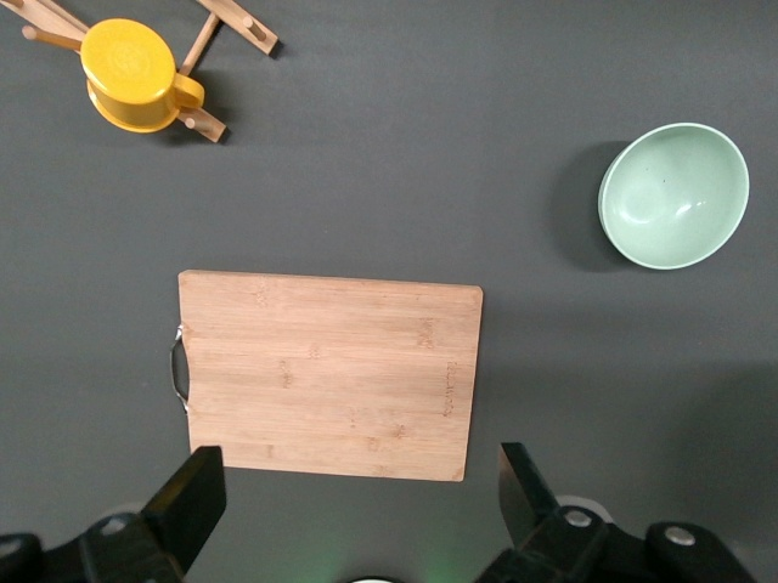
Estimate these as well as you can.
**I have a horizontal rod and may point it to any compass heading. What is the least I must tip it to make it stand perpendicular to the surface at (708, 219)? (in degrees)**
32

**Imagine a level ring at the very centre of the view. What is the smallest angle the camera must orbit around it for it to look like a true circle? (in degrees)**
14

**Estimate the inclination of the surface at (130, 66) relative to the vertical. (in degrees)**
63

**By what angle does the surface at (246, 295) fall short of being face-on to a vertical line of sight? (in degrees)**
0

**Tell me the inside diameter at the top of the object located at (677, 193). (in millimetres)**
124

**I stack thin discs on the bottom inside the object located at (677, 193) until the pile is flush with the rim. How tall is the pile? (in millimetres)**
50

